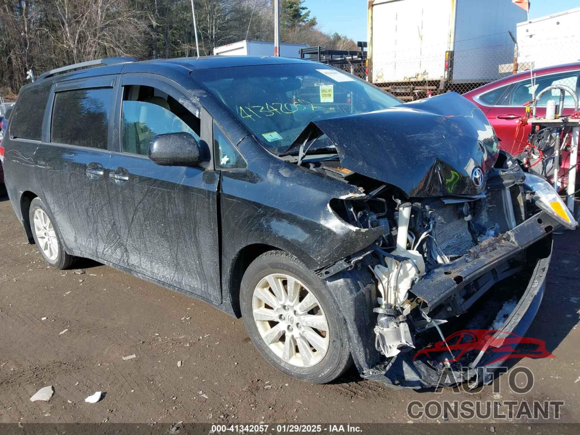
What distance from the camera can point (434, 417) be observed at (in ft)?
8.77

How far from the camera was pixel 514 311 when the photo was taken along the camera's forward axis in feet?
9.95

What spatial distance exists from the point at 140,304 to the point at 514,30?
1616 centimetres

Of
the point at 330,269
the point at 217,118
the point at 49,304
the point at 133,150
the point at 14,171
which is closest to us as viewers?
the point at 330,269

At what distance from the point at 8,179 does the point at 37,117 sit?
105cm

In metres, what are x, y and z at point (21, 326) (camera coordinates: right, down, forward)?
(-2.29, 0.93, 4.16)

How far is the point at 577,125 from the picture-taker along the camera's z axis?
5285mm

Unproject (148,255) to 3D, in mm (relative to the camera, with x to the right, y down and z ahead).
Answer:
(-1107, 300, 3832)

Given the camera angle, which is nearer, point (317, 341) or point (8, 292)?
point (317, 341)

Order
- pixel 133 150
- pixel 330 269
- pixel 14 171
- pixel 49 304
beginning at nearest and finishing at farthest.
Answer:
pixel 330 269 → pixel 133 150 → pixel 49 304 → pixel 14 171

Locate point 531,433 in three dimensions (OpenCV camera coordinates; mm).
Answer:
(1230, 1104, 2492)

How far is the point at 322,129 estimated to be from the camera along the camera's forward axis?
278 centimetres

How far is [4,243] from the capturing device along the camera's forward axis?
6676 millimetres

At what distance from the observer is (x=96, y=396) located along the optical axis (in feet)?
10.1

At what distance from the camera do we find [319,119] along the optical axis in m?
3.37

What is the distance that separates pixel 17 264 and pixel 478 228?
513 cm

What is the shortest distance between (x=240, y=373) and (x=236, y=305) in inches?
17.5

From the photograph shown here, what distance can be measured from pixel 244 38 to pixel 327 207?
1589 inches

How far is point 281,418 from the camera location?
274 cm

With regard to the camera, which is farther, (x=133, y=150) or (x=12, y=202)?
(x=12, y=202)

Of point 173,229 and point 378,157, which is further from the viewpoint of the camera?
point 173,229

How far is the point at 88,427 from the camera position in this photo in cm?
279

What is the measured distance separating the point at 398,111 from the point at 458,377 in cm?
173
